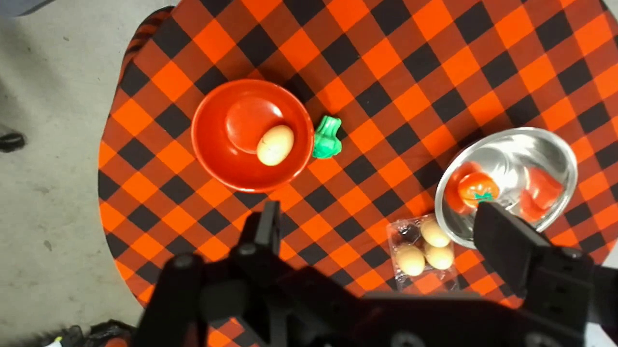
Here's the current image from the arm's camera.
object width the bowl seen at <212, 139> = 6.3 inches.
the green toy broccoli seen at <327, 139> longest dimension = 2.4 inches.
the green toy broccoli seen at <327, 139> width, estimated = 1.4 inches.
the bowl seen at <212, 139> distance from lens = 20.0 inches.
